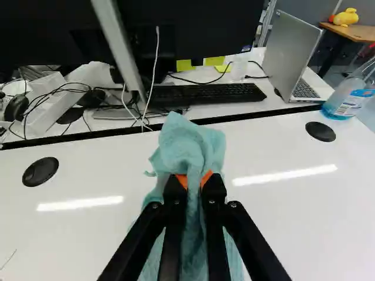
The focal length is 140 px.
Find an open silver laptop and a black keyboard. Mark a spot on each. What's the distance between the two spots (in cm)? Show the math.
Open silver laptop: at (295, 58), depth ≈ 45.9 cm
Black keyboard: at (205, 94), depth ≈ 51.6 cm
Gap in the image plane ≈ 31.4 cm
Depth gap = 51.6 - 45.9 = 5.7 cm
Straight-line distance = √(gap in the image plane² + depth gap²) = √(31.4² + 5.7²) = 31.9 cm
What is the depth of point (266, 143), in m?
0.419
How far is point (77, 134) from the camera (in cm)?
44.1
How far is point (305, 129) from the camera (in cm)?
45.1
